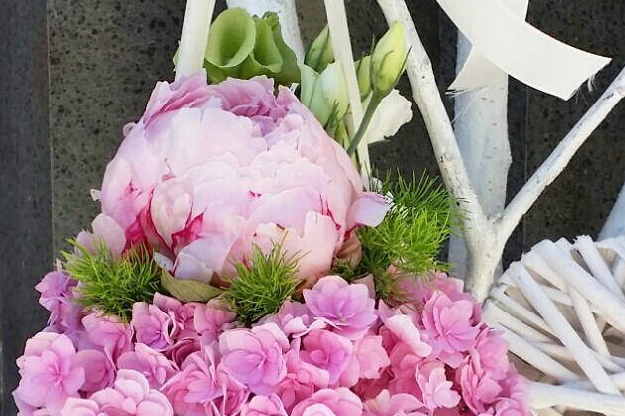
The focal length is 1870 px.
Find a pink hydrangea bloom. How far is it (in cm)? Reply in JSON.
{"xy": [278, 397], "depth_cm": 67.8}
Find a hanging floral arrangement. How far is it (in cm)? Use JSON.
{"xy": [274, 347], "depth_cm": 67.6}
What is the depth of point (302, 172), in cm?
69.1
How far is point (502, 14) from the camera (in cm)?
77.8
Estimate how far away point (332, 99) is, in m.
0.758
